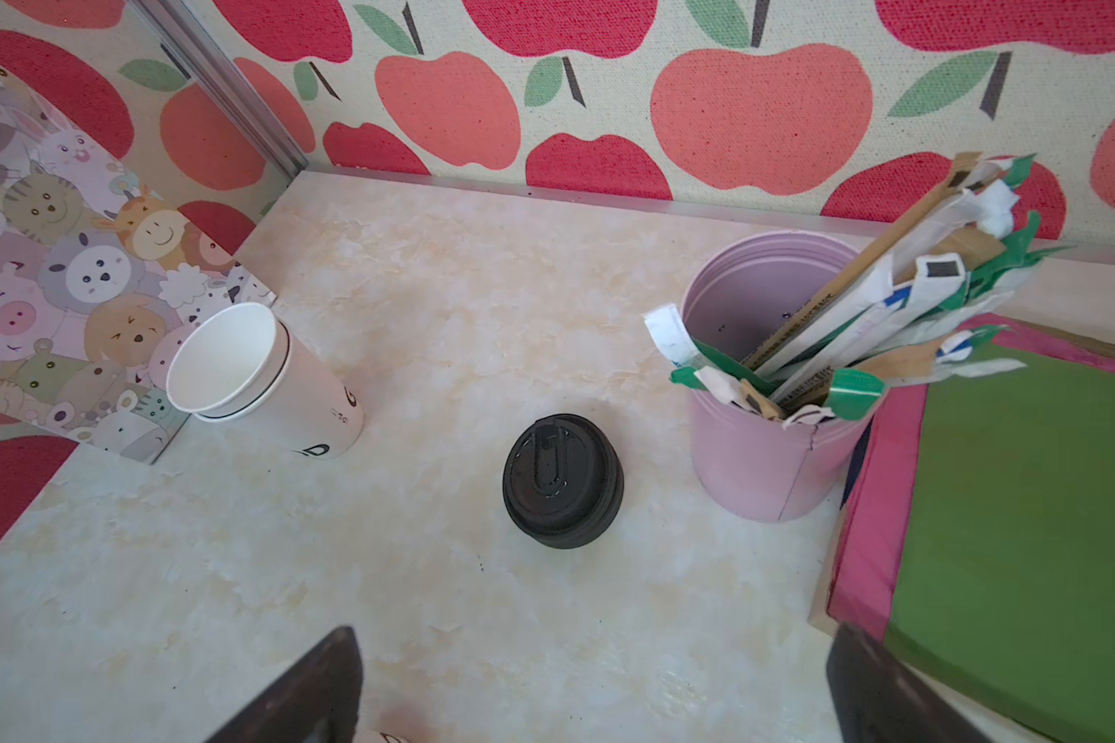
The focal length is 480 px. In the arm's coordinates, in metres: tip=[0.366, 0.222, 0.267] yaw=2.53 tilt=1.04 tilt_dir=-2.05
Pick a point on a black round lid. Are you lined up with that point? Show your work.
Black round lid: pixel (562, 482)
Where the gripper would land if lowered straight down: (676, 689)
Error right in the picture ≈ -0.067 m
Error up in the picture ≈ 0.118 m
Picture right, in the arm's axes = (cos(yaw), sin(yaw)) = (cos(2.53), sin(2.53)) = (-0.819, 0.574)
Picture up, in the arm's axes = (-sin(yaw), cos(yaw)) = (-0.574, -0.819)
Move = error right × picture right + error up × picture up = -0.067 × (-0.819, 0.574) + 0.118 × (-0.574, -0.819) = (-0.013, -0.135) m
Goal = tip + move = (0.366, 0.222) + (-0.013, -0.135) = (0.353, 0.087) m
Length of the move = √((-0.013)² + (-0.135)²) = 0.136 m
Lined up (within 0.02 m)? 0.136 ≥ 0.02, so no
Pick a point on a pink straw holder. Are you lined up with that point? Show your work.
Pink straw holder: pixel (752, 460)
Where the gripper would land if lowered straight down: (676, 689)
Error right in the picture ≈ 0.055 m
Error up in the picture ≈ 0.095 m
Picture right, in the arm's axes = (cos(yaw), sin(yaw)) = (cos(2.53), sin(2.53)) = (-0.819, 0.574)
Picture up, in the arm's axes = (-sin(yaw), cos(yaw)) = (-0.574, -0.819)
Move = error right × picture right + error up × picture up = 0.055 × (-0.819, 0.574) + 0.095 × (-0.574, -0.819) = (-0.100, -0.046) m
Goal = tip + move = (0.366, 0.222) + (-0.100, -0.046) = (0.266, 0.176) m
Length of the move = √((-0.100)² + (-0.046)²) = 0.110 m
Lined up (within 0.02 m)? 0.110 ≥ 0.02, so no
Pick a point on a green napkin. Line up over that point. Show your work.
Green napkin: pixel (1086, 526)
Where the gripper would land if lowered straight down: (676, 689)
Error right in the picture ≈ 0.231 m
Error up in the picture ≈ 0.071 m
Picture right, in the arm's axes = (cos(yaw), sin(yaw)) = (cos(2.53), sin(2.53)) = (-0.819, 0.574)
Picture up, in the arm's axes = (-sin(yaw), cos(yaw)) = (-0.574, -0.819)
Move = error right × picture right + error up × picture up = 0.231 × (-0.819, 0.574) + 0.071 × (-0.574, -0.819) = (-0.230, 0.074) m
Goal = tip + move = (0.366, 0.222) + (-0.230, 0.074) = (0.136, 0.296) m
Length of the move = √((-0.230)² + 0.074²) = 0.242 m
Lined up before the move (within 0.02 m)? 0.242 ≥ 0.02, so no
